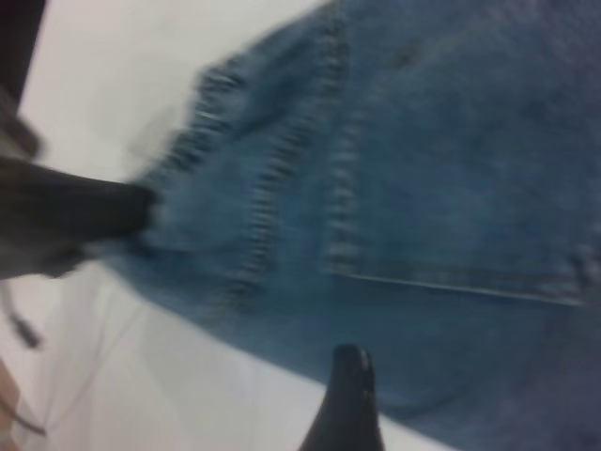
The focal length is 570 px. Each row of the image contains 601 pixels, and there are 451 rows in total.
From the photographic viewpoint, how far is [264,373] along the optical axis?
32.1cm

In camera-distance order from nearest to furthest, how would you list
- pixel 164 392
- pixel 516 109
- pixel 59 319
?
pixel 516 109
pixel 164 392
pixel 59 319

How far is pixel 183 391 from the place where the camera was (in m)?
0.371

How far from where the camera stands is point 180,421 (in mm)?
369

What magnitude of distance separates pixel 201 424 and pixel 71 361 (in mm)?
186

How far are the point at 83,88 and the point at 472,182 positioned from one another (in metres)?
0.421

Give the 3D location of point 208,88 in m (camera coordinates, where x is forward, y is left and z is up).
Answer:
(0.401, 0.061, 0.099)

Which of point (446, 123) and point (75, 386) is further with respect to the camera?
point (75, 386)

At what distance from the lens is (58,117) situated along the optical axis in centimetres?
57.3

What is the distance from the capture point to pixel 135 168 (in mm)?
459

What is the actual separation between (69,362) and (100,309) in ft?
0.221

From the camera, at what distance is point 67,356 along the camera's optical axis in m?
0.493

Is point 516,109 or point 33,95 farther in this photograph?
point 33,95

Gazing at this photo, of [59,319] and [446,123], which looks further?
[59,319]

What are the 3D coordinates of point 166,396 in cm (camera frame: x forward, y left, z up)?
(38.4, 8.6, -11.0)

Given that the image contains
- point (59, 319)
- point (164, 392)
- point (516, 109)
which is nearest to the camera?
point (516, 109)

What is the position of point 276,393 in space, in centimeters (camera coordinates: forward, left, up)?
(31.2, 1.1, -8.8)

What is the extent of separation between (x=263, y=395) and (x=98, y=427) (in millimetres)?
192

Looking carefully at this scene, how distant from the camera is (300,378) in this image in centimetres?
30.2

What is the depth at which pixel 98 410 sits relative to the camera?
44.6 cm

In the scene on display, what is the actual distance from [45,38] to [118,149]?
0.233 metres

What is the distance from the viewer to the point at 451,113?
0.260m
